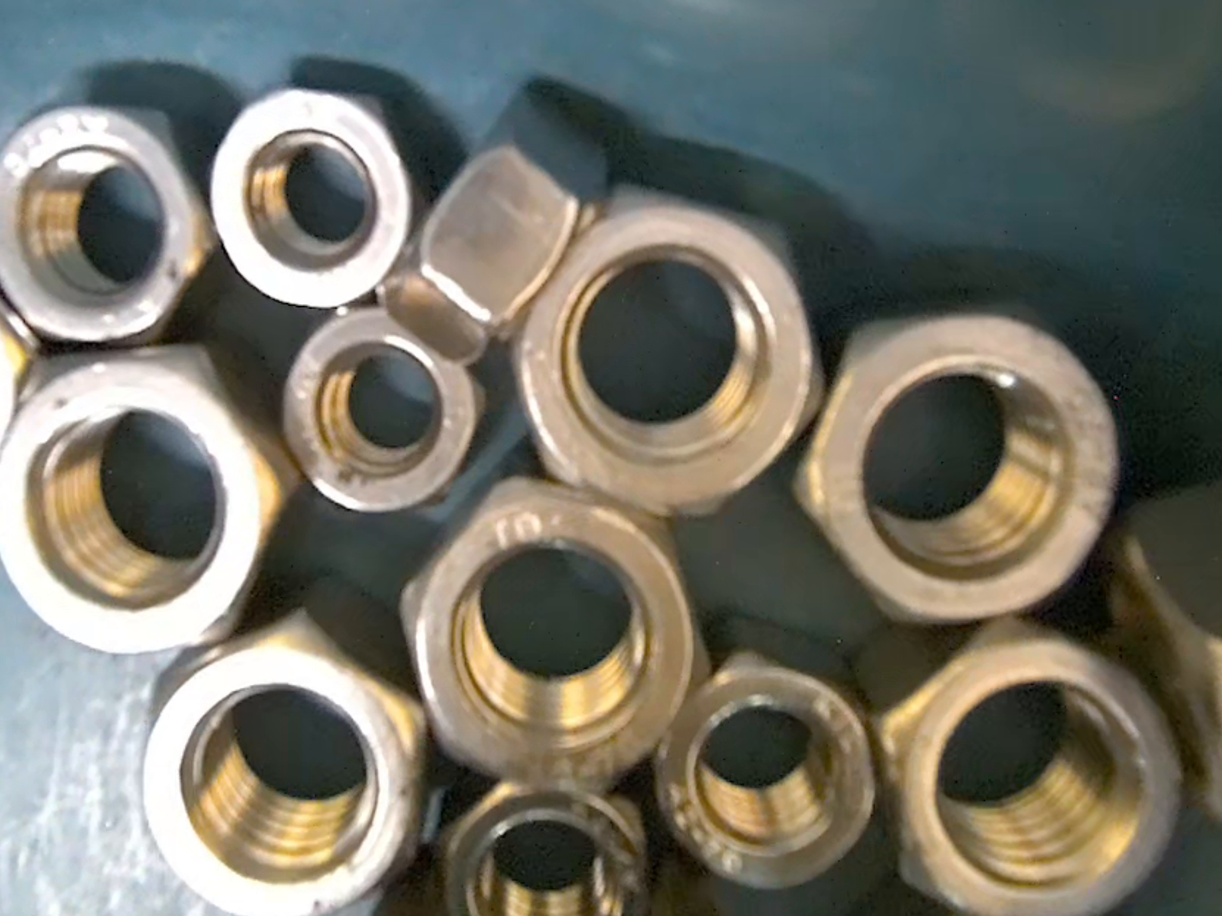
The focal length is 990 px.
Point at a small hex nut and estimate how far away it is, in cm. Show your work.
Location: (280, 856)
Edges: (155, 839), (420, 702)
Apparent size = √((420 − 155)² + (839 − 702)²) = 298 px
Real size ≈ 2.7 cm
Depth = focal length × real size ÷ apparent size = 990 × 2.7 ÷ 298 = 9.0 cm
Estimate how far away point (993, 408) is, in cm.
9.0
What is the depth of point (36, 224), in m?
0.086
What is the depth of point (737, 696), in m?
0.090
